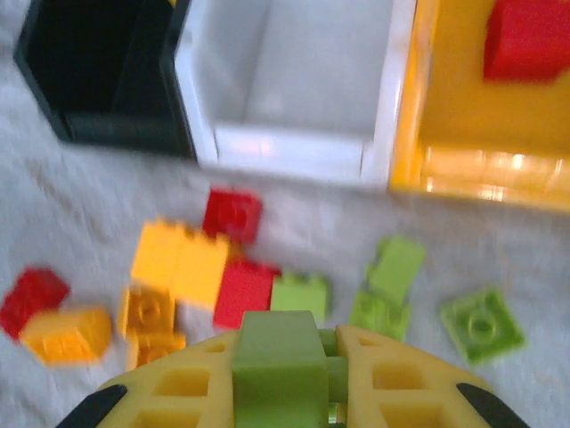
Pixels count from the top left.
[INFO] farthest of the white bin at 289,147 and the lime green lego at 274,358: white bin
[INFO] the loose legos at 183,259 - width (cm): 4.4
